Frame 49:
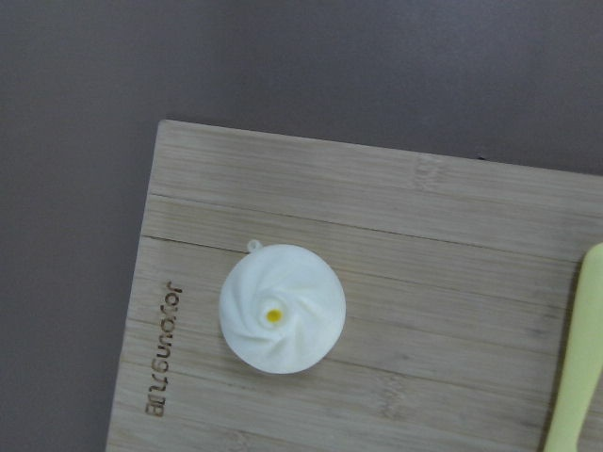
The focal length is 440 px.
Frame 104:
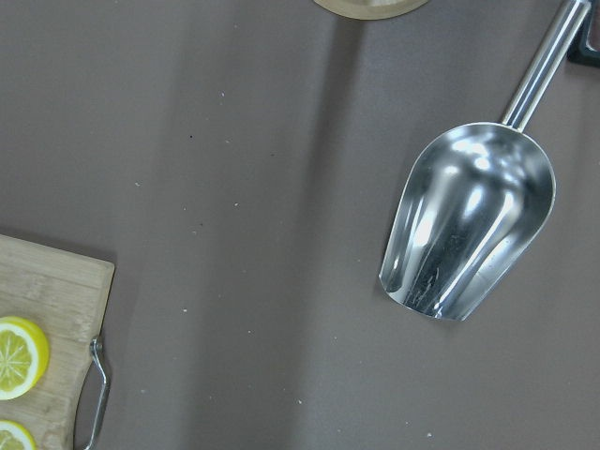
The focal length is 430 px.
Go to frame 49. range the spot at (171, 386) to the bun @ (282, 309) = 9 cm.
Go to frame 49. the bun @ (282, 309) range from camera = 19 cm.
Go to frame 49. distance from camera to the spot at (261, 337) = 19 cm.
